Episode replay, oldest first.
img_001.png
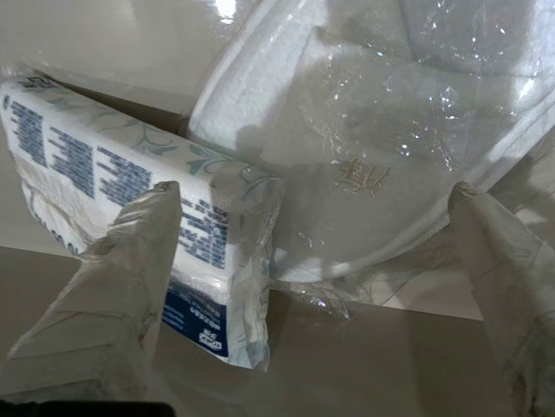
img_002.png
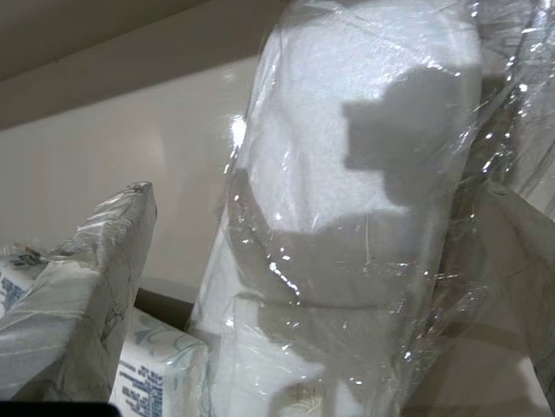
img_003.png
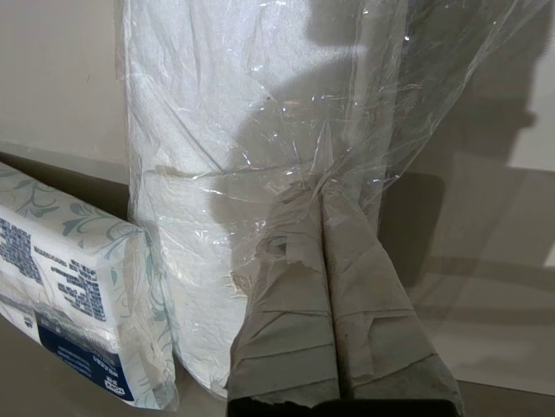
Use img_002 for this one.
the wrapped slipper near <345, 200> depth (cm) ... 16.4
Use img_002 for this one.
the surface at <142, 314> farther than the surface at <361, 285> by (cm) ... 7.0
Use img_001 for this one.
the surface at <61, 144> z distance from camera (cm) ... 23.0
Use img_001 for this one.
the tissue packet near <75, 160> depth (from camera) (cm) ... 22.5
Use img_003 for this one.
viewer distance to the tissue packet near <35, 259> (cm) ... 19.5
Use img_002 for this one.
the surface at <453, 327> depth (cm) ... 17.1
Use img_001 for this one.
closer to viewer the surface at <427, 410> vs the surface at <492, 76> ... surface at <492, 76>
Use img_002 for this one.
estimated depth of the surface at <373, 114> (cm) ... 15.4
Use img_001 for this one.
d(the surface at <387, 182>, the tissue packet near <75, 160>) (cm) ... 16.1
